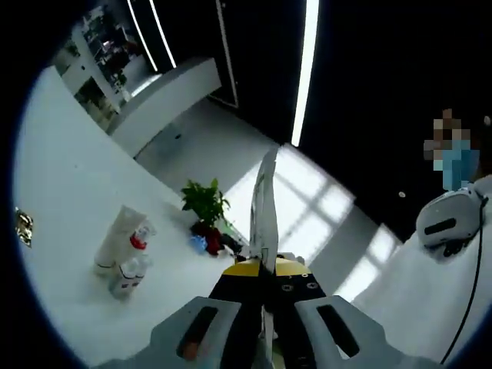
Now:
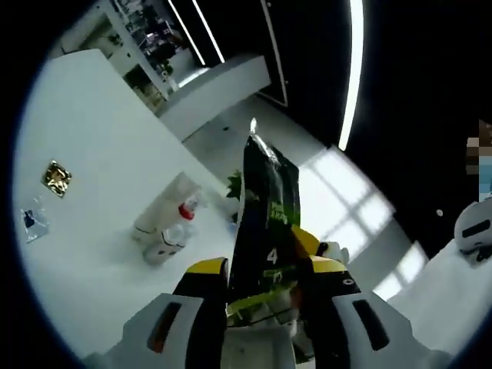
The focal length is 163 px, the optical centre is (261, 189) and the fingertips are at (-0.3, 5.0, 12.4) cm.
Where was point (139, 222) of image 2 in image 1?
[99, 258]
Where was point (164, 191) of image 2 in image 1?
[114, 226]
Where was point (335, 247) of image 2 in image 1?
[288, 258]
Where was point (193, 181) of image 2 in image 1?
[138, 212]
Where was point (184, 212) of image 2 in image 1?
[136, 243]
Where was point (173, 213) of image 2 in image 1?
[126, 246]
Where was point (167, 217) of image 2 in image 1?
[121, 251]
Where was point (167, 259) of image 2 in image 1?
[132, 291]
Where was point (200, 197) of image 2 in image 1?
[149, 225]
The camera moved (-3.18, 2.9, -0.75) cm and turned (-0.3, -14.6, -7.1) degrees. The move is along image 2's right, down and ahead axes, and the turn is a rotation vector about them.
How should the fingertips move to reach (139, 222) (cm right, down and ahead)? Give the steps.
In image 1: (99, 258)
Lens distortion: too large to triangulate
Depth by eye ≈ 24.2 cm
Right of the camera ≈ -23.4 cm
Down from the camera ≈ 6.3 cm
From the fingertips = (right, down, depth) − fingertips = (-23.4, 6.3, 24.2) − (-0.3, 5.0, 12.4) = (-23.1, 1.3, 11.8) cm
If I closed now, would that point be between the fingertips? no
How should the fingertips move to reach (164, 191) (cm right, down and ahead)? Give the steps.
In image 1: (114, 226)
Lens distortion: too large to triangulate
Depth by eye ≈ 24.0 cm
Right of the camera ≈ -16.3 cm
Down from the camera ≈ 0.4 cm
From the fingertips = (right, down, depth) − fingertips = (-16.3, 0.4, 24.0) − (-0.3, 5.0, 12.4) = (-16.0, -4.6, 11.6) cm
If I closed now, would that point be between the fingertips? no
